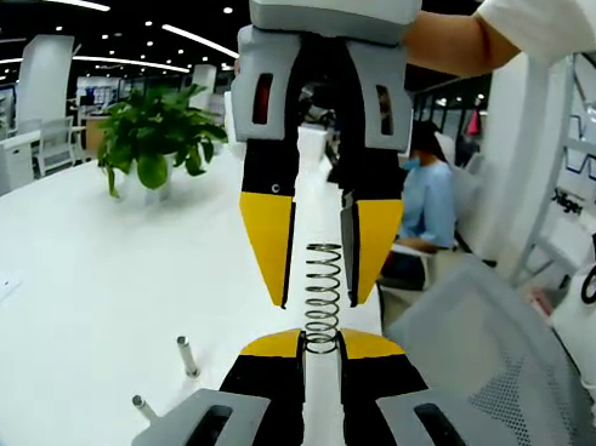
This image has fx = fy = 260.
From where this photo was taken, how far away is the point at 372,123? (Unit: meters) It's about 0.104m away.
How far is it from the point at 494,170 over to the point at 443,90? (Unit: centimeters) Around 341.4cm, point to point.
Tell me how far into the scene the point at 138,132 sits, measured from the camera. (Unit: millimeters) About 445mm from the camera.
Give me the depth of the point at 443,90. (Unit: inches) Depth: 167.0in.
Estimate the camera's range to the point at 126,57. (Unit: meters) Its depth is about 4.208m.
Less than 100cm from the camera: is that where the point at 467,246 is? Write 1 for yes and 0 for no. 0
